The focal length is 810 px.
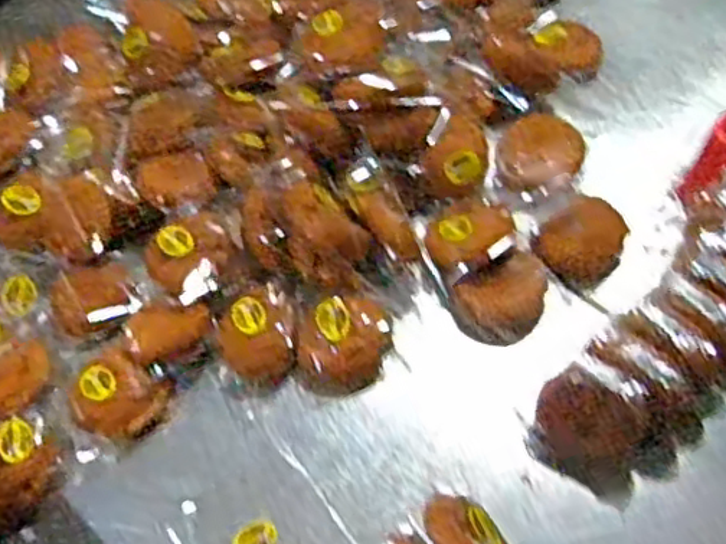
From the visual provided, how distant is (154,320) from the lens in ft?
2.675

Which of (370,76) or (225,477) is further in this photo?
(370,76)

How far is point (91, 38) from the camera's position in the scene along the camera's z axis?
101.9 centimetres

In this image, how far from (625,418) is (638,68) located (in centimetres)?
50.6

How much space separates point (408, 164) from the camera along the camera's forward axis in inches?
35.20

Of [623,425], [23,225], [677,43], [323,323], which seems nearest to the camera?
[623,425]

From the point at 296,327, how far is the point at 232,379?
0.081 metres

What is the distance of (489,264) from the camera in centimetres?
83.5

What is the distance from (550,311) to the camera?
2.723ft

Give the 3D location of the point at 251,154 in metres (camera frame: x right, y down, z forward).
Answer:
(-0.119, -0.126, 0.865)

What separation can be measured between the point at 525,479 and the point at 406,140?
15.03 inches

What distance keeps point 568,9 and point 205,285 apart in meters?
0.631

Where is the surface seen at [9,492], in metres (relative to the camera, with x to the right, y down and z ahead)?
(-0.329, 0.205, 0.765)

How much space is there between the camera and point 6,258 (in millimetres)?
921

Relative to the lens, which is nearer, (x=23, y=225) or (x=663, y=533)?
(x=663, y=533)

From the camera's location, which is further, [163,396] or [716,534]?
[163,396]

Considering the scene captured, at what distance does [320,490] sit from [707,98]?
26.53 inches

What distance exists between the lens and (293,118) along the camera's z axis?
862 millimetres

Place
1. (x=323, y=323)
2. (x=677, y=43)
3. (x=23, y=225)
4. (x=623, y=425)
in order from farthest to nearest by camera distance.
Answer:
(x=677, y=43), (x=23, y=225), (x=323, y=323), (x=623, y=425)

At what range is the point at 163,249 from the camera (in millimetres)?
807

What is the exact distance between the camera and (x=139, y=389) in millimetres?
801

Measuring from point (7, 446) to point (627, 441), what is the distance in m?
0.554

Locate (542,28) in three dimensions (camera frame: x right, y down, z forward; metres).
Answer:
(0.231, -0.315, 1.034)
